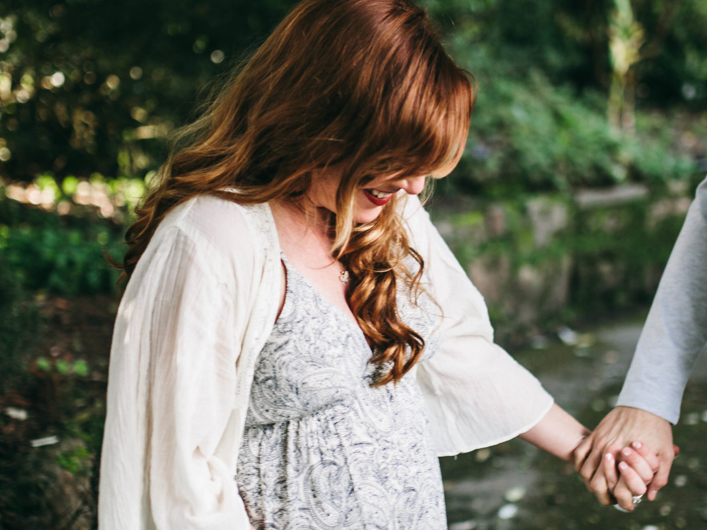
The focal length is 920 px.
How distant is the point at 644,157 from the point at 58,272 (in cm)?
532

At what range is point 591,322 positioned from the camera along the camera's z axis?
6720 mm

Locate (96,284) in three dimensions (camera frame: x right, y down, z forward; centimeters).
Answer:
(-126, 10, 454)

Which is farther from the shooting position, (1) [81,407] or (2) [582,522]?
(2) [582,522]

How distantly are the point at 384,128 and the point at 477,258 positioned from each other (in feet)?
15.4

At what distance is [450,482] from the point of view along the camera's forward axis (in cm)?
420

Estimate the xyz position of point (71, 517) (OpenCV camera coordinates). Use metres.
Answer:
(-0.79, 0.71, 2.59)

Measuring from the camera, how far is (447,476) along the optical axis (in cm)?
426

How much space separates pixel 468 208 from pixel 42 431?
4.12 metres

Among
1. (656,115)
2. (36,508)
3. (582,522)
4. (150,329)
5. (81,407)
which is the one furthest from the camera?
(656,115)

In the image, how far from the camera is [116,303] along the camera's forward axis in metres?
4.33

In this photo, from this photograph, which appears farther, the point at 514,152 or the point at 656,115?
the point at 656,115

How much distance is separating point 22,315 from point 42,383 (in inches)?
14.2

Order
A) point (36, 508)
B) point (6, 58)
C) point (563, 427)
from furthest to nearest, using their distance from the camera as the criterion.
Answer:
1. point (6, 58)
2. point (36, 508)
3. point (563, 427)

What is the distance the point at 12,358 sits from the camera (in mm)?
2795

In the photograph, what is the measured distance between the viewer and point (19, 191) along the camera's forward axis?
619 centimetres

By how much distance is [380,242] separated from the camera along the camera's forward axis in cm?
165

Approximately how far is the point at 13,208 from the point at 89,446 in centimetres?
303

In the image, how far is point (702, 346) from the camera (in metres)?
1.96

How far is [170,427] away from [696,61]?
9939 millimetres

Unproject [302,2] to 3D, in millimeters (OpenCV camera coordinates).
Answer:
(-84, -438, 1560)

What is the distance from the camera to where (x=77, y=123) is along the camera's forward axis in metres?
6.56

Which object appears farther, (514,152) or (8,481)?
(514,152)
